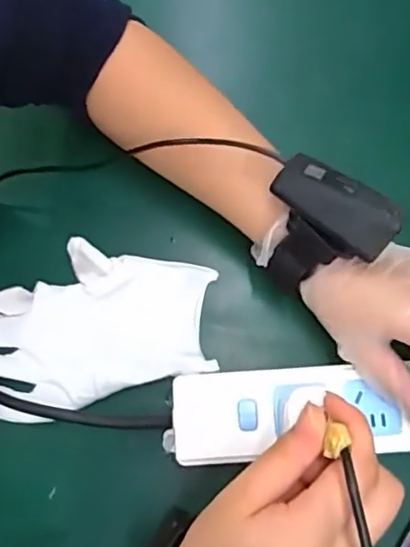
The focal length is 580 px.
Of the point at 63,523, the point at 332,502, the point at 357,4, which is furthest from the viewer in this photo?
the point at 357,4

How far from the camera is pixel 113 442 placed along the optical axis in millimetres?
382

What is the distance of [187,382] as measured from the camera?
1.188 ft

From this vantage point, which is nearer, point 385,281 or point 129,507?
point 385,281

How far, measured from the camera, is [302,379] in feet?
1.167

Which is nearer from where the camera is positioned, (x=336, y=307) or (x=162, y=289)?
(x=336, y=307)

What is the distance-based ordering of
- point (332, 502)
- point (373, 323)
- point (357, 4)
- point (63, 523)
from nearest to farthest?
point (332, 502), point (373, 323), point (63, 523), point (357, 4)

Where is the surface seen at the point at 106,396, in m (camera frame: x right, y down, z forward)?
(-0.065, 0.081, 0.383)

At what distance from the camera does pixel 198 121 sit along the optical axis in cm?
35.9

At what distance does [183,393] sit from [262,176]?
141mm

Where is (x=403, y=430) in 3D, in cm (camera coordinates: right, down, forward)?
(11.9, 9.4, 34.7)

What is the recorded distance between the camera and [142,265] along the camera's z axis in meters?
0.401

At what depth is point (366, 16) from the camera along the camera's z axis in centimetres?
46.1

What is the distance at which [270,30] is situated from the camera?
18.53 inches

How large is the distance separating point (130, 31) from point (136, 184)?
0.112 metres

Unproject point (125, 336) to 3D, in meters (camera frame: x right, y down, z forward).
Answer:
(-0.053, 0.042, 0.387)

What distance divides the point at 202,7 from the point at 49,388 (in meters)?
0.320

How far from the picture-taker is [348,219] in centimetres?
31.0

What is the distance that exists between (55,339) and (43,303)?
2.6 centimetres

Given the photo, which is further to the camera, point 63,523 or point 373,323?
point 63,523

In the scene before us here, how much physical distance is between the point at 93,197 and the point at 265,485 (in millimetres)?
245

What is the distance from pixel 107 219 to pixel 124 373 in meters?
0.113

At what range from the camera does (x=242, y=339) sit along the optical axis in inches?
15.66
